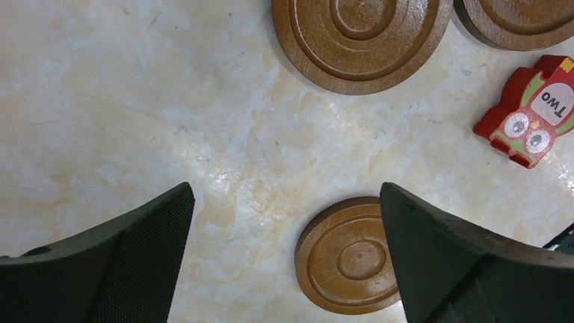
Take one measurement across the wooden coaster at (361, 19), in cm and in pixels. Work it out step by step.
Actual span: about 10.4 cm
Edges: (276, 32), (443, 32)
Span in pixels = 443 - 276 = 167 px
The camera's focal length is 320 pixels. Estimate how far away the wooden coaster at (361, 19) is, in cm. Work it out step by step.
Distance = focal length * actual span / span in pixels = 320 * 10.4 / 167 = 19.9 cm
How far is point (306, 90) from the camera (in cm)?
21.8
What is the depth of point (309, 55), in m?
0.202
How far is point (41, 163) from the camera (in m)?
0.220
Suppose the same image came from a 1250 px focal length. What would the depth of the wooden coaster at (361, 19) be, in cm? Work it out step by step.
Distance = focal length * actual span / span in pixels = 1250 * 10.4 / 167 = 77.8 cm
